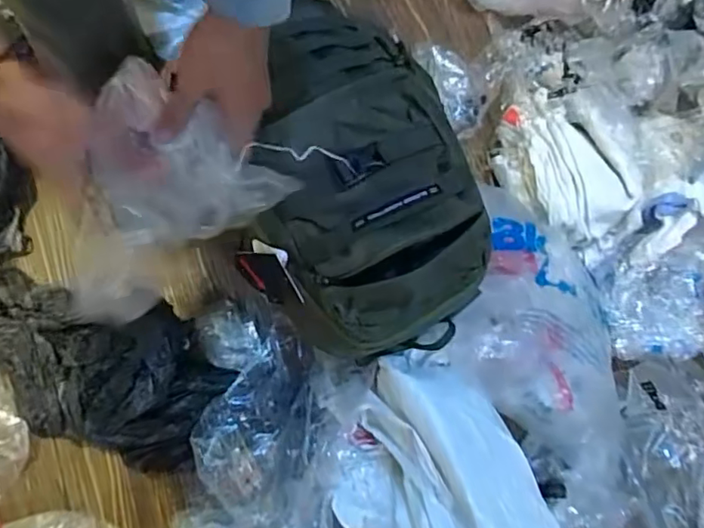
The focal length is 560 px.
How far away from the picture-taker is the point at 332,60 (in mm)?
617

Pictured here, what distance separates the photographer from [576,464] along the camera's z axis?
2.349 feet

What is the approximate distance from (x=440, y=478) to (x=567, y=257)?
0.341 metres

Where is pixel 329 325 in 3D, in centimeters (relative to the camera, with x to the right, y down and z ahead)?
(-2.4, 6.5, 59.8)

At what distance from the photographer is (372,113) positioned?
0.609 metres

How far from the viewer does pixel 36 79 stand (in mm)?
340

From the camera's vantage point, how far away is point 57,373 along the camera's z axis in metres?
0.726

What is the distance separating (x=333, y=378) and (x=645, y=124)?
0.567m

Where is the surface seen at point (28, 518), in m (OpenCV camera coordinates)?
(-0.403, 0.317, 0.697)

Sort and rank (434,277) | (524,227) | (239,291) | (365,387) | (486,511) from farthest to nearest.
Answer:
(239,291), (524,227), (365,387), (486,511), (434,277)

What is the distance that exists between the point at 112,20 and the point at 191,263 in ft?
1.148

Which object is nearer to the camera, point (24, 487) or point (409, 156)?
point (409, 156)

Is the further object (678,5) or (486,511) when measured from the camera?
(678,5)

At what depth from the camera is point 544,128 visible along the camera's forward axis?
0.805m

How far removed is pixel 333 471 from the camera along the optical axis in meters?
0.628

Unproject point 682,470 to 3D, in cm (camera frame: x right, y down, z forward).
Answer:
(43.9, 27.4, 77.3)

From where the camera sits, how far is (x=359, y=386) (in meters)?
0.683

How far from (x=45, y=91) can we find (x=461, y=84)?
61.8 centimetres

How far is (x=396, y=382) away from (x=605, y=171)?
41.7 centimetres

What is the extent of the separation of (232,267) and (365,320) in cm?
32.9

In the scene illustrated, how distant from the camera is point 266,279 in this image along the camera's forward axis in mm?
655

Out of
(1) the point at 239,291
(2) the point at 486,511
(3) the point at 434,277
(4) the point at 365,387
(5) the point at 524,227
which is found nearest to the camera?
(3) the point at 434,277

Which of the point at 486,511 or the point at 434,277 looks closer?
the point at 434,277
